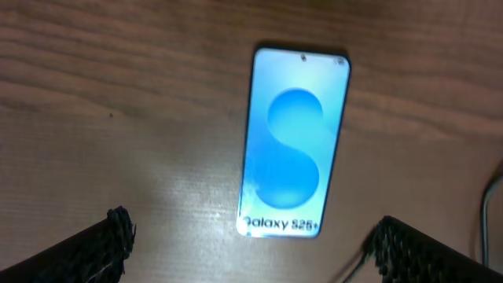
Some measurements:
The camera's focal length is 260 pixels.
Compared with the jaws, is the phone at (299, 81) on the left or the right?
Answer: Right, as far as I can tell.
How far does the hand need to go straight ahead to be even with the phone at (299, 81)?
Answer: Close to 11.9 centimeters.
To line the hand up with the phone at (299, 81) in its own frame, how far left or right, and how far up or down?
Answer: Move the gripper 3.5 centimeters right and 2.9 centimeters up.
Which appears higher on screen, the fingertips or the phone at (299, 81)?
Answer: The phone at (299, 81) is higher in the picture.
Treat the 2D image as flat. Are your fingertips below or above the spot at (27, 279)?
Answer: The fingertips appear above the spot at (27, 279) in the 2D image.
